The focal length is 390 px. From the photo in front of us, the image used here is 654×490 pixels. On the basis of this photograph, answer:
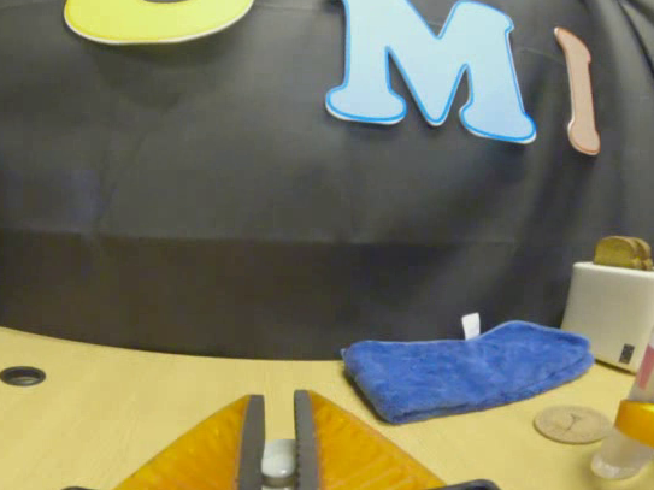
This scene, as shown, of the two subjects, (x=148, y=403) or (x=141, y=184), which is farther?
(x=141, y=184)

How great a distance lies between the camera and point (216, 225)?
496 millimetres

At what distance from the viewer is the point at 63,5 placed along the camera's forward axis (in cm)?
39.2

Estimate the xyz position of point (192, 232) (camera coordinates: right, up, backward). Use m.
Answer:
(-0.179, 0.017, -0.490)

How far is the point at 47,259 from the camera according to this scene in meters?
0.443

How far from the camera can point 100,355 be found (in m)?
0.450

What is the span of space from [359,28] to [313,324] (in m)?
0.528

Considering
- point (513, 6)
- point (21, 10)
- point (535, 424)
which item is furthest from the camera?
point (513, 6)

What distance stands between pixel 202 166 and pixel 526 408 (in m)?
0.549

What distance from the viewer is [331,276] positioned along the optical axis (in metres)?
0.539

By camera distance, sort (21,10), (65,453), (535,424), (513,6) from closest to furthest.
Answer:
1. (65,453)
2. (535,424)
3. (21,10)
4. (513,6)

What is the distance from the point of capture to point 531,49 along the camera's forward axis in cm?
60.6

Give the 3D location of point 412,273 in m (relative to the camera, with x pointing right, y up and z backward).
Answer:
(0.129, -0.050, -0.568)

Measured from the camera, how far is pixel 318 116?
521mm

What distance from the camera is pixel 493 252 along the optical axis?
598 mm

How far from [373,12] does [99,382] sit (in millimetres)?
740

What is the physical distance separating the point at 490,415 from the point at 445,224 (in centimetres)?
32.4

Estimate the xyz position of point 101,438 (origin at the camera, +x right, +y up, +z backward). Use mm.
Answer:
(-193, -205, -262)

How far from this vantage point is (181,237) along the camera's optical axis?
1.597 ft

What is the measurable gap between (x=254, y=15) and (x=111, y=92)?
10.19 inches

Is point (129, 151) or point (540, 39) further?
point (540, 39)

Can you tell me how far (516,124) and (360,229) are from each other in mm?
359

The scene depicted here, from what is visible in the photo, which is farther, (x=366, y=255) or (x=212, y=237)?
(x=366, y=255)
